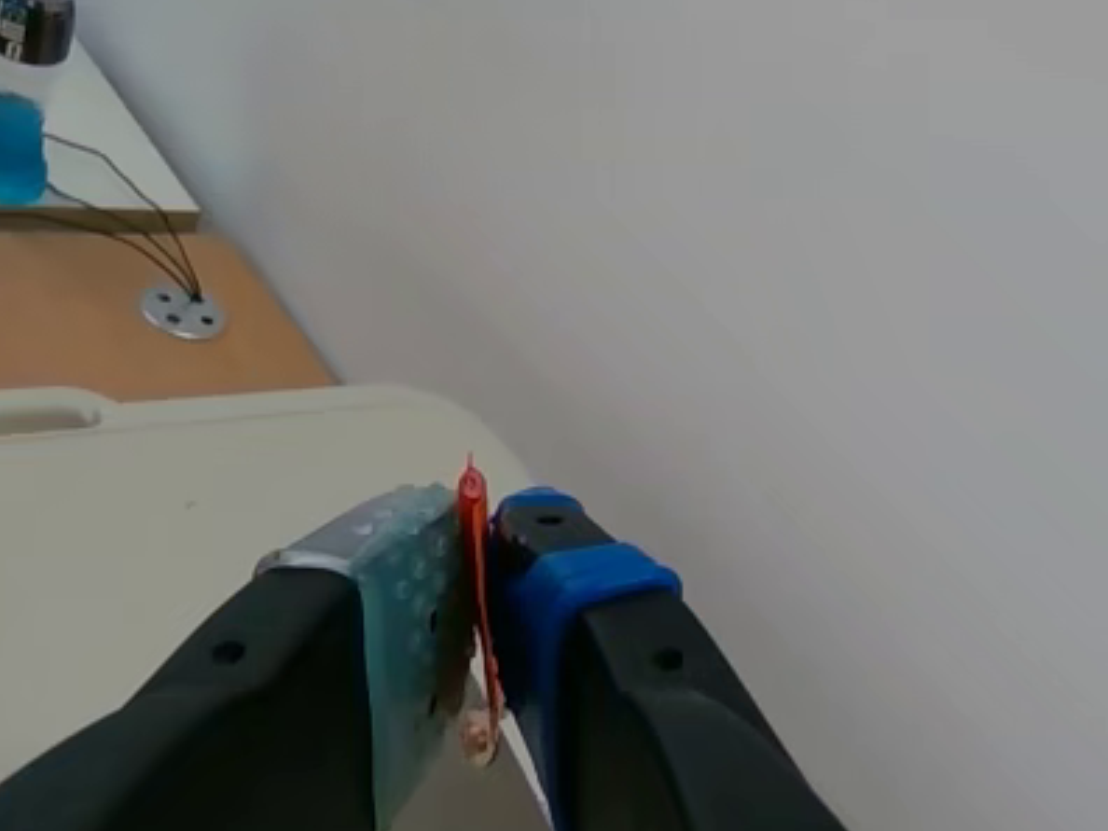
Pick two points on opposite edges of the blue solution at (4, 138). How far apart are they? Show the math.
Physical size ~ 9.2 cm
Edge pixels: (4, 93), (4, 202)
Size in the image = 202 - 93 = 109 px
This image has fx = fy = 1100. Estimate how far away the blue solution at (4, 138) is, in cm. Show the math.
Depth = focal length * physical size / size in the image = 1100 * 9.2 / 109 = 92.8 cm
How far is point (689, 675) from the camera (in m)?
0.089
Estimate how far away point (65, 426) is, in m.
0.526
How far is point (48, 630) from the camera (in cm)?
43.4
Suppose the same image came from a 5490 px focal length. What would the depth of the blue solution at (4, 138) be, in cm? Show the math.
Depth = focal length * physical size / size in the image = 5490 * 9.2 / 109 = 463.4 cm
